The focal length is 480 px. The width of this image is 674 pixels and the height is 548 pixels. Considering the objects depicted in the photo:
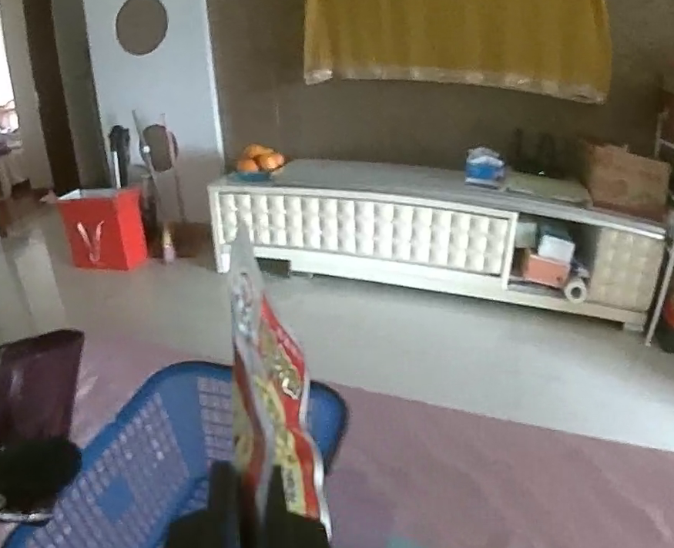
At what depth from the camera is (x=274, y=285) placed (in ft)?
5.905

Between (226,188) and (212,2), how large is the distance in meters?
0.888

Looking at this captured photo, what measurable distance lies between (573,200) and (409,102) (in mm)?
721

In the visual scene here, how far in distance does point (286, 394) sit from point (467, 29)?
1.776 meters

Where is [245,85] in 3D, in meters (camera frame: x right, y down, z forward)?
(-0.365, -0.839, 1.938)

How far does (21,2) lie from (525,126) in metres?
3.543

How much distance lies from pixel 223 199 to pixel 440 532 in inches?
62.88

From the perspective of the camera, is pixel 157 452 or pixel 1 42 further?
pixel 1 42

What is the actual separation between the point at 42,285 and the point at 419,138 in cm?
179.1

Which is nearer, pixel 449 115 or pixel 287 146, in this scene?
pixel 449 115

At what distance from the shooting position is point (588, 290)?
153.4 centimetres

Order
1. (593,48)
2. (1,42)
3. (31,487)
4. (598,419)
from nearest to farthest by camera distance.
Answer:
(31,487) < (598,419) < (593,48) < (1,42)

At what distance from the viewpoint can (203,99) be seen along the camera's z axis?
6.445 feet

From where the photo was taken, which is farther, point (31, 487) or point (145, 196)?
point (145, 196)

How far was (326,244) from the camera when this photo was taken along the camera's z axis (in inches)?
69.04

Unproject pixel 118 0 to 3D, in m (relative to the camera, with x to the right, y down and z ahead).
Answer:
(-0.945, -1.373, 1.817)

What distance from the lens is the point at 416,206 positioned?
160.3 cm

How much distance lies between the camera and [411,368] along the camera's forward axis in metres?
1.350

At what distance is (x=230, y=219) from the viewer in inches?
71.56

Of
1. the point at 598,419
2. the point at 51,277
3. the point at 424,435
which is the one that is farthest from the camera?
the point at 51,277

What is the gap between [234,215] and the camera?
71.12 inches

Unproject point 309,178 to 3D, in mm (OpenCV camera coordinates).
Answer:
(-95, -357, 1738)

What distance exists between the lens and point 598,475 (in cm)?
43.5
